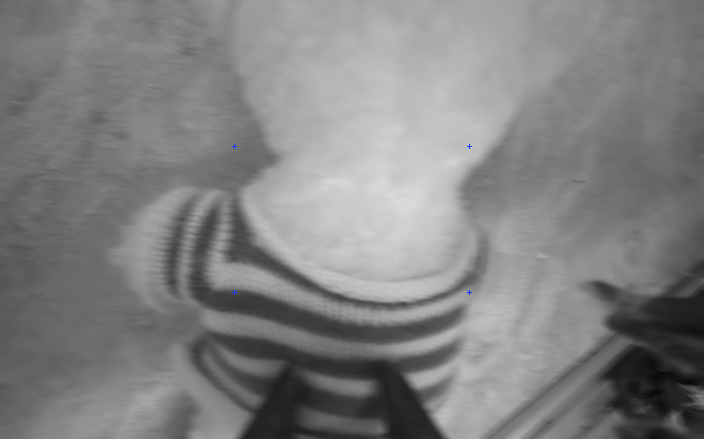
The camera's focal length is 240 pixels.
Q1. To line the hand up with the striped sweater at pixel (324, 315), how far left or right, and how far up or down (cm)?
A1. 0.4 cm to the left and 2.8 cm up, roughly.

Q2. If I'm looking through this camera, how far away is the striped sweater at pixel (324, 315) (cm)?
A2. Estimated at 8.2 cm.

